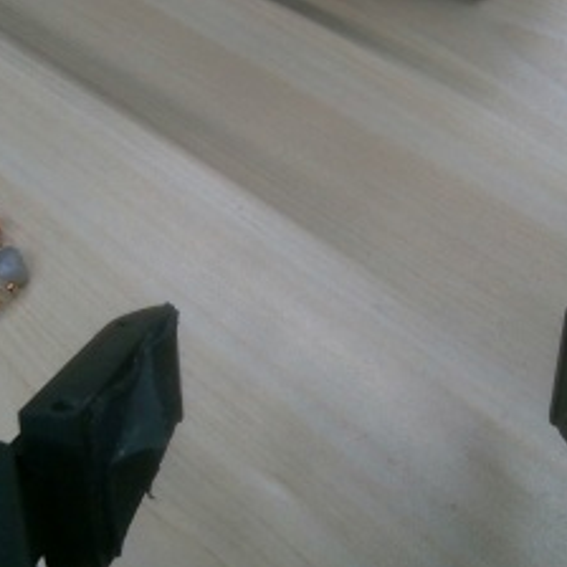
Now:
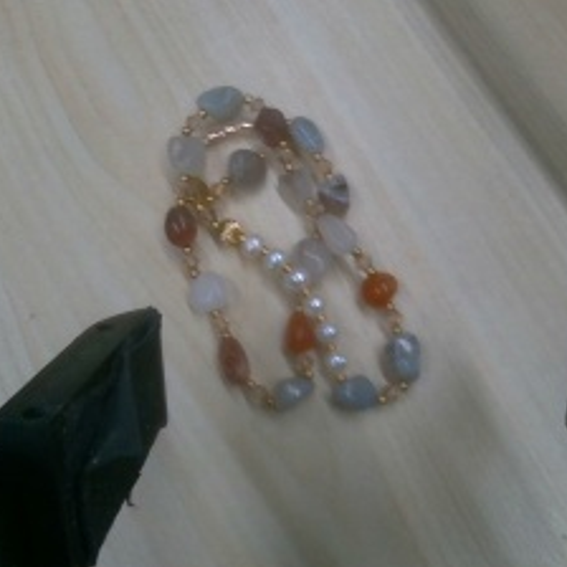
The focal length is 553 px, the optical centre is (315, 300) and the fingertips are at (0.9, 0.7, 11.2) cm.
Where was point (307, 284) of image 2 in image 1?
out of view
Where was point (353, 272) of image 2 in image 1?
out of view
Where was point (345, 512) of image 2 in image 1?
out of view
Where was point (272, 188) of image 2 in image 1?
out of view
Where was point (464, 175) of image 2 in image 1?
[52, 132]
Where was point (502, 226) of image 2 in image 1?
[90, 155]
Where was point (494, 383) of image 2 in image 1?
[100, 262]
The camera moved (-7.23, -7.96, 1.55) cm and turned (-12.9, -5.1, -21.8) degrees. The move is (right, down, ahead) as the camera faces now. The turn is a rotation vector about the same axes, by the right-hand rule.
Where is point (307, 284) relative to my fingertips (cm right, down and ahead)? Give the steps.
Same point in image 1: out of view, so can't triangulate
Depth: about 13.0 cm
Right of the camera = (x - centre x) * depth / focal length = (307 - 315) * 13.0 / 553 = -0.2 cm
Down from the camera = (y - centre y) * depth / focal length = (284 - 300) * 13.0 / 553 = -0.4 cm
Offset = (right, down, depth) - fingertips = (-0.2, -0.4, 13.0) - (0.9, 0.7, 11.2) = (-1.1, -1.1, 1.8) cm
Would the fingertips close on that exact spot? no
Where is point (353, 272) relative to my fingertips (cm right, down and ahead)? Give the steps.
Same point in image 1: out of view, so can't triangulate
Depth: about 13.1 cm
Right of the camera = (x - centre x) * depth / focal length = (353 - 315) * 13.1 / 553 = 0.9 cm
Down from the camera = (y - centre y) * depth / focal length = (272 - 300) * 13.1 / 553 = -0.7 cm
Offset = (right, down, depth) - fingertips = (0.9, -0.7, 13.1) - (0.9, 0.7, 11.2) = (0.0, -1.4, 1.9) cm
Would the fingertips close on that exact spot? no
